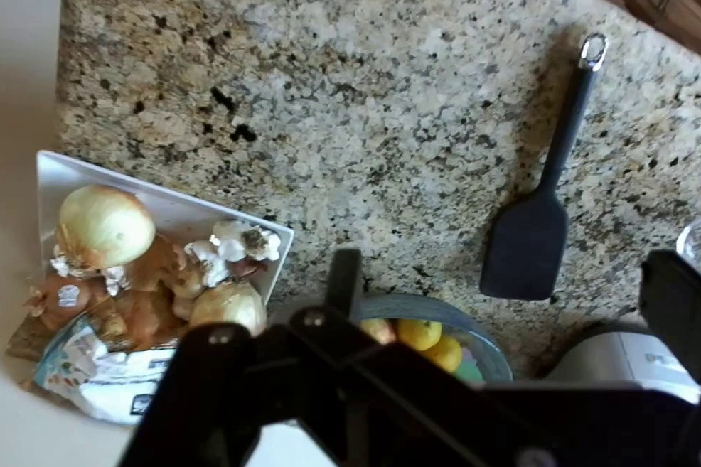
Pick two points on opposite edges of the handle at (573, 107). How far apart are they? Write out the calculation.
Physical size: about 17.0 cm
Opposite edges: (545, 191), (599, 33)
Size in the image = sqrt((599 - 545)^2 + (191 - 33)^2) = 167 px
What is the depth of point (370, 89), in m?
0.514
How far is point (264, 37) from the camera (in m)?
0.482
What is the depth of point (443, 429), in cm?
7.7
